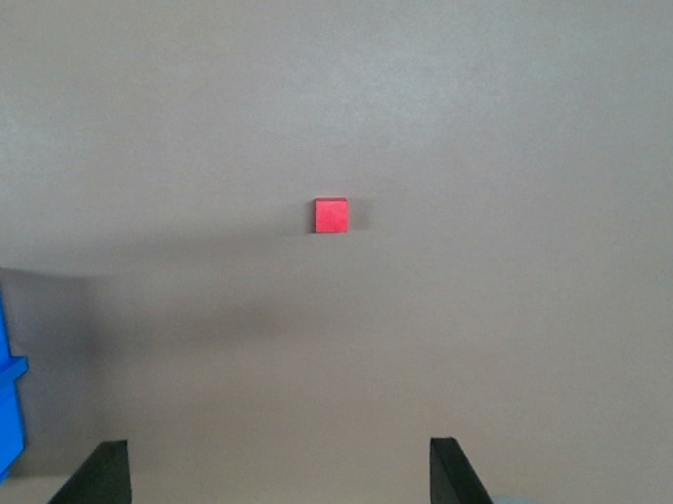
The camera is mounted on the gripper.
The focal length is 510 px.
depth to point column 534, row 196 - 0.597 meters
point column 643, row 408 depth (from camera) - 0.657 meters
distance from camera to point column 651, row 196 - 0.603 meters
